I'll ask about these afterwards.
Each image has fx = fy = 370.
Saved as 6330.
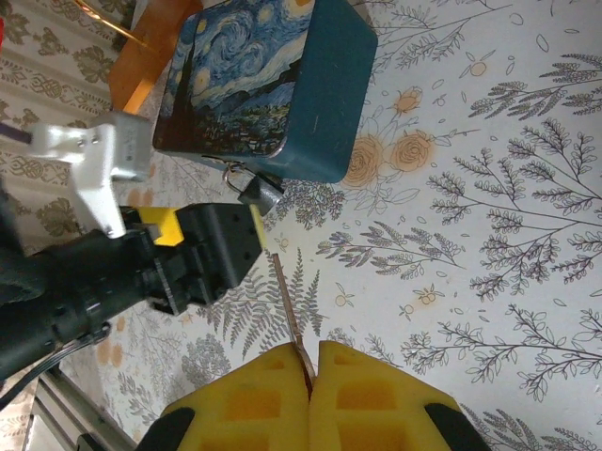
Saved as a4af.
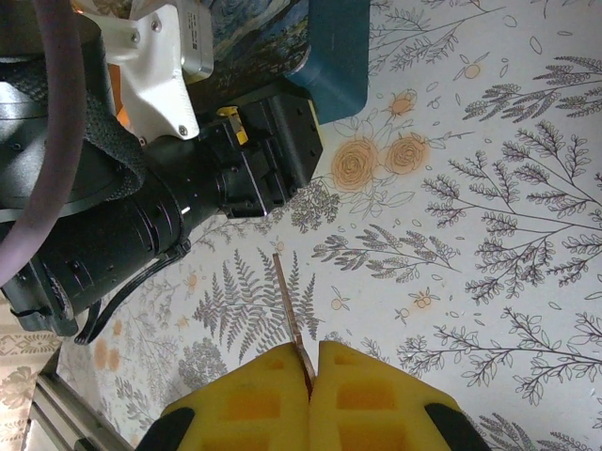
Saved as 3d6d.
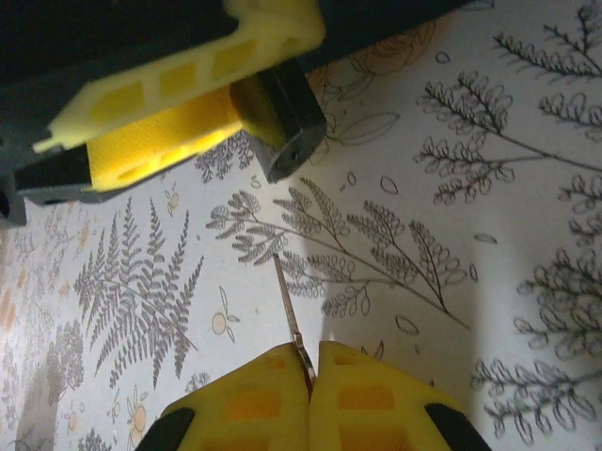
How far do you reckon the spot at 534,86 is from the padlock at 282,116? 0.056 meters.
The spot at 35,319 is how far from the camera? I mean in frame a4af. 0.154 meters.
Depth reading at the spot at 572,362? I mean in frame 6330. 0.177 meters.
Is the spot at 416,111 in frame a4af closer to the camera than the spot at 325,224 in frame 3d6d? No.
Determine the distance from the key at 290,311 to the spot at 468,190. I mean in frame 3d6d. 0.060 meters.
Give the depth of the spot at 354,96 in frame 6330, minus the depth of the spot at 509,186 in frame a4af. 0.066 meters.
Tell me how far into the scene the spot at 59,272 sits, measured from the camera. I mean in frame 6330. 0.203 meters.
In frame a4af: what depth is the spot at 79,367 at 0.522 meters.
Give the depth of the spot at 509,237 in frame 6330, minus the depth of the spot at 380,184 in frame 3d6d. 0.101 meters.
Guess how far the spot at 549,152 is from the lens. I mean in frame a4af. 0.196 meters.
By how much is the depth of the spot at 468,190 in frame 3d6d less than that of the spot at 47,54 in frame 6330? 0.526 meters.
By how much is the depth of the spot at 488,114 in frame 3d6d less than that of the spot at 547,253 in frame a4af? 0.103 meters.
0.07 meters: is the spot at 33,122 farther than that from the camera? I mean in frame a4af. Yes.
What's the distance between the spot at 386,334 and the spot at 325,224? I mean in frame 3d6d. 0.038 meters.
